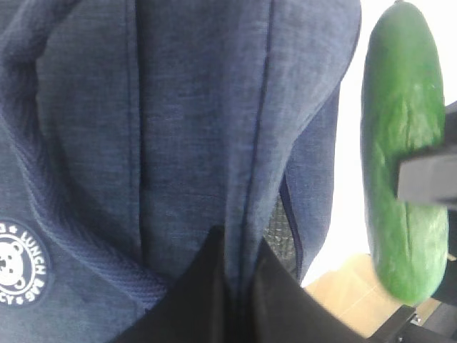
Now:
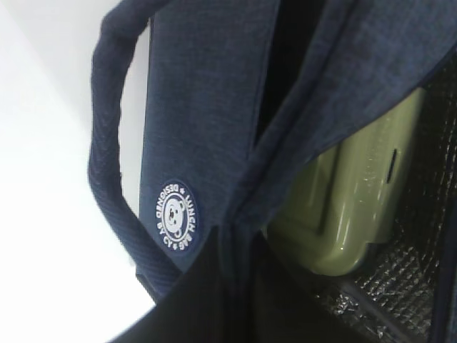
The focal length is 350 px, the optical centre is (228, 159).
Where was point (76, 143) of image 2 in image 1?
out of view
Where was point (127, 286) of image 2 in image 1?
out of view
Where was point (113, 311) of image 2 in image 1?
out of view
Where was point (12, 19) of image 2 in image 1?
out of view
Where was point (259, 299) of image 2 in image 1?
on the gripper
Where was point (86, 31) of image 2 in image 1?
out of view
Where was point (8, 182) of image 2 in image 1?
out of view
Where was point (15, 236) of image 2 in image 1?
out of view
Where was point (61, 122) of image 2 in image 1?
out of view
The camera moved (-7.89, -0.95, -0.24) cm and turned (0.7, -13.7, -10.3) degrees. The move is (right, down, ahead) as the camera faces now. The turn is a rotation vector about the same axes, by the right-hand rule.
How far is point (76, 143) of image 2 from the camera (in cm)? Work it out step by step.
Match in image 1: out of view, so can't triangulate
Depth: about 23.4 cm
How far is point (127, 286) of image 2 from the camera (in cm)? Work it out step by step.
Match in image 1: out of view, so can't triangulate
Depth: about 27.0 cm
